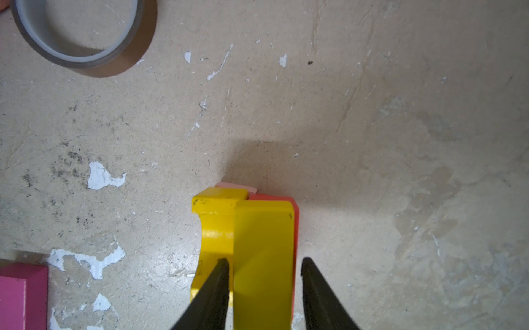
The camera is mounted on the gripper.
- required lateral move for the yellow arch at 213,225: left
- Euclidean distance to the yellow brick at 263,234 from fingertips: 2.2 cm
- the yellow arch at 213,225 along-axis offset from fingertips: 2.4 cm
